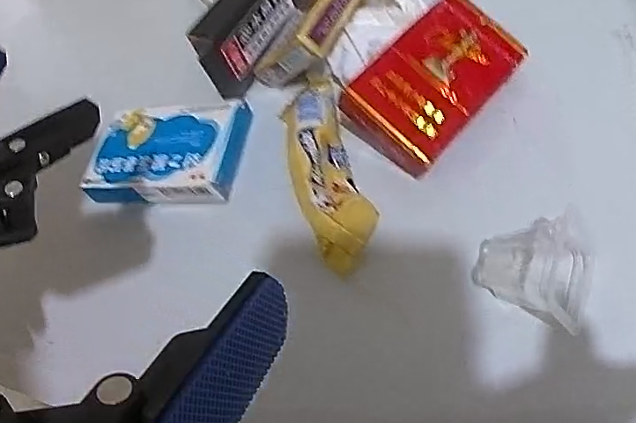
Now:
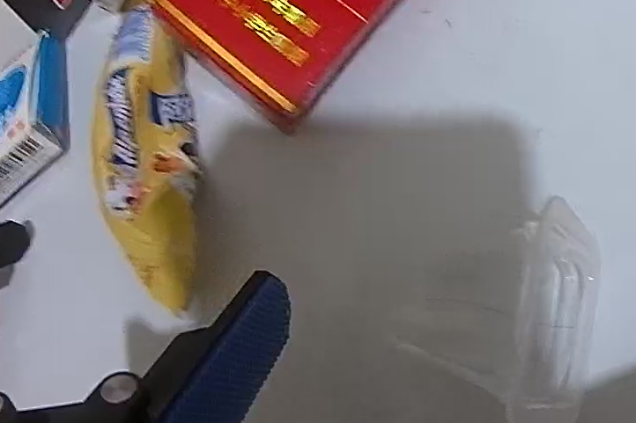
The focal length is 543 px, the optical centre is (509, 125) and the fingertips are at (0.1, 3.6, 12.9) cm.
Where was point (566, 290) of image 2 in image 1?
[576, 267]
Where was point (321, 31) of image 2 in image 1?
[444, 119]
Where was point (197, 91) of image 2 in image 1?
[349, 147]
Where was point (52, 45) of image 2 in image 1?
[243, 105]
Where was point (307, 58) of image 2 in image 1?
[436, 134]
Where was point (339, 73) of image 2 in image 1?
[449, 143]
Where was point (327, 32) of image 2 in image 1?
[447, 119]
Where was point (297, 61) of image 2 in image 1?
[431, 135]
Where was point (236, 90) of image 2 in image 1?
[384, 149]
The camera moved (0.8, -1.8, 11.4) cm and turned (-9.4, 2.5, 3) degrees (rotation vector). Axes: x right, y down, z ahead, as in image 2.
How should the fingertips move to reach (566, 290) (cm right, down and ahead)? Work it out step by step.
In image 1: (576, 267)
Lens distortion: small
Corrected for the turn = (576, 267) rotated by (9.4, -2.5, -3) degrees = (555, 172)
Disparity in y = 172 − 290 = -118 px
Pixels from centre = 172 − 125 = 47 px
Depth = (focal length × move down − pixels from centre × move ahead) ÷ disparity = (543 × (-1.8) − 47 × 11.4) ÷ (-118) = (-977.4 − 535.8) ÷ (-118) = -1513.2 ÷ (-118) = 12.8 cm
Right of the camera = (x − centre x) × depth ÷ focal length = (566 − 509) × 12.8 ÷ 543 = 1.3 cm
Down from the camera = (y − centre y) × depth ÷ focal length = (290 − 125) × 12.8 ÷ 543 = 3.9 cm
From the fingertips = (right, down, depth) − fingertips = (1.3, 3.9, 12.8) − (0.1, 3.6, 12.9) = (1.2, 0.3, -0.1) cm
Between the fingers? yes
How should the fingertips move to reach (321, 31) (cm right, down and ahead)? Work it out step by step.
In image 1: (444, 119)
Lens distortion: too large to triangulate
Estimated depth ≈ 13.9 cm
Right of the camera ≈ -5.1 cm
Down from the camera ≈ -2.6 cm
From the fingertips = (right, down, depth) − fingertips = (-5.1, -2.6, 13.9) − (0.1, 3.6, 12.9) = (-5.2, -6.2, 1.0) cm
Between the fingers? no
